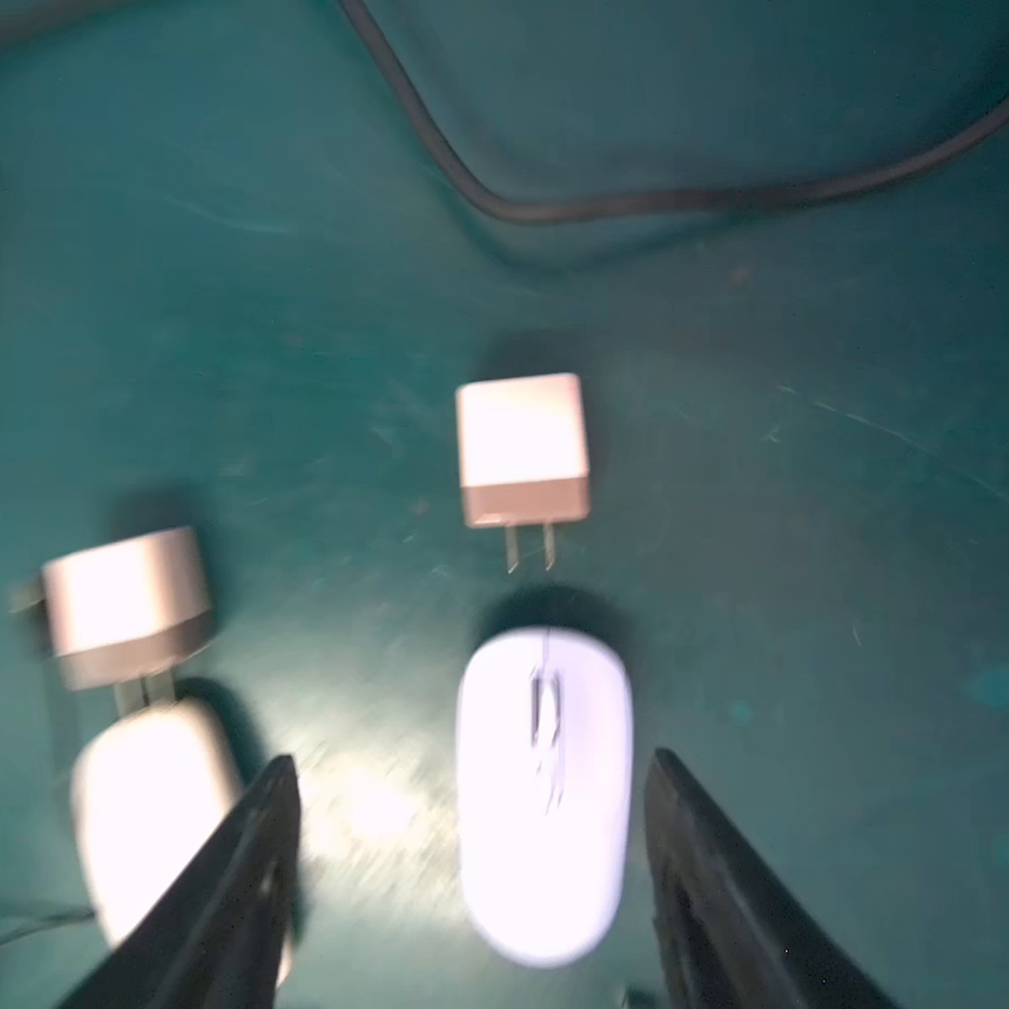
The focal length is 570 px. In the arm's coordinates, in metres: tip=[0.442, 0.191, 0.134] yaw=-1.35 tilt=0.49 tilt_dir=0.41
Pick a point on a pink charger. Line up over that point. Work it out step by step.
Pink charger: at (523, 451)
Going straight down, the gripper lands at: (489, 640)
Offset right in the picture ~ 0.011 m
Offset up in the picture ~ 0.062 m
Picture right, in the arm's axes = (cos(yaw), sin(yaw)) = (cos(-1.35), sin(-1.35)) = (0.219, -0.976)
Picture up, in the arm's axes = (-sin(yaw), cos(yaw)) = (0.976, 0.219)
Move = offset right * picture right + offset up * picture up = 0.011 * (0.219, -0.976) + 0.062 * (0.976, 0.219) = (0.063, 0.003) m
New position = tip + move = (0.442, 0.191) + (0.063, 0.003) = (0.505, 0.194) m
Length of the move = sqrt(0.063**2 + 0.003**2) = 0.063 m
Lined up to begin with (within 0.02 m)? 0.063 >= 0.02, so no
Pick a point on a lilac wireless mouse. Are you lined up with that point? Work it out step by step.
Lilac wireless mouse: at (541, 793)
Going straight down, the gripper lands at: (489, 640)
Offset right in the picture ~ 0.018 m
Offset up in the picture ~ -0.043 m
Picture right, in the arm's axes = (cos(yaw), sin(yaw)) = (cos(-1.35), sin(-1.35)) = (0.219, -0.976)
Picture up, in the arm's axes = (-sin(yaw), cos(yaw)) = (0.976, 0.219)
Move = offset right * picture right + offset up * picture up = 0.018 * (0.219, -0.976) + (-0.043) * (0.976, 0.219) = (-0.038, -0.027) m
New position = tip + move = (0.442, 0.191) + (-0.038, -0.027) = (0.404, 0.164) m
Length of the move = sqrt((-0.038)**2 + (-0.027)**2) = 0.047 m
Lined up (within 0.02 m)? 0.047 >= 0.02, so no
